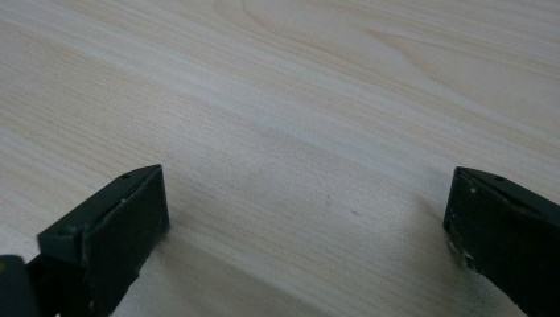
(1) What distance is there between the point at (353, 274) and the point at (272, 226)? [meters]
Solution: roughly 0.030 m
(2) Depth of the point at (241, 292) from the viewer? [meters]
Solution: roughly 0.089 m
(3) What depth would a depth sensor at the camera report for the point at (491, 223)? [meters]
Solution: roughly 0.069 m
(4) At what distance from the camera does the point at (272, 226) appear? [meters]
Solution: roughly 0.098 m
